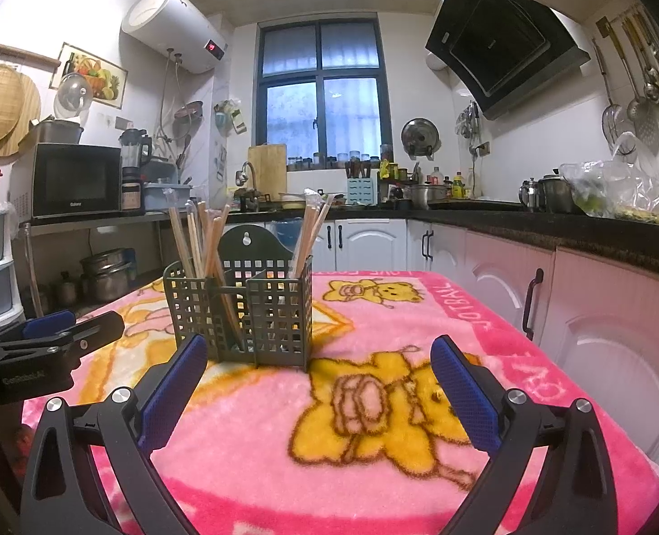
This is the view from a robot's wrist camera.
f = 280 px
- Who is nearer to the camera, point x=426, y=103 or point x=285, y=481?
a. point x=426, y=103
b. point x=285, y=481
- b.
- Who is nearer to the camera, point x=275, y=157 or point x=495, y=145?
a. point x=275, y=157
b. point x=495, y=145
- b.
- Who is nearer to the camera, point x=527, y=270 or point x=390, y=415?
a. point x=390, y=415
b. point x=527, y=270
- a.
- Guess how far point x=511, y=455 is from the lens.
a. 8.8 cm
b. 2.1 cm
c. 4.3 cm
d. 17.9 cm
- c.
